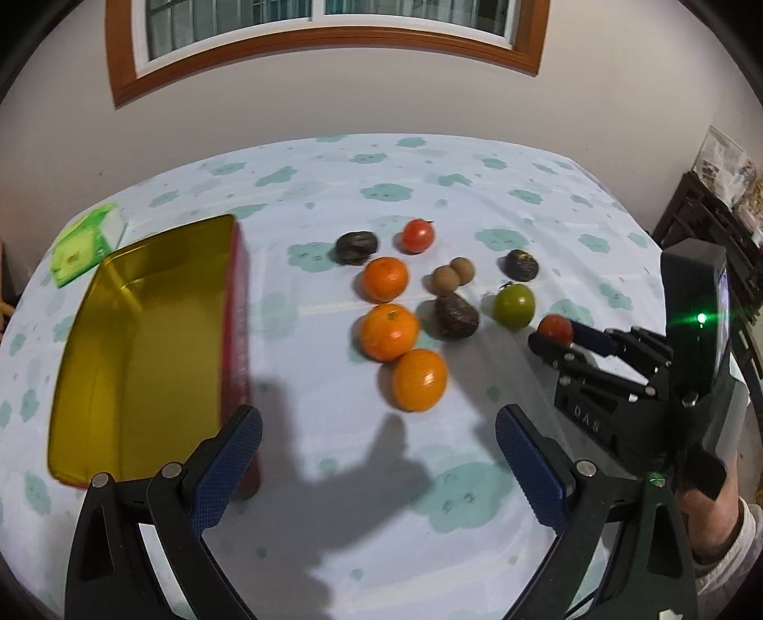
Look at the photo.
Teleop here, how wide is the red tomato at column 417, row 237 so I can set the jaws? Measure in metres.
0.031m
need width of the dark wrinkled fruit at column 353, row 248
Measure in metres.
0.039m
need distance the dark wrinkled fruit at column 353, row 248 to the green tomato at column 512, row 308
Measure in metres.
0.143m
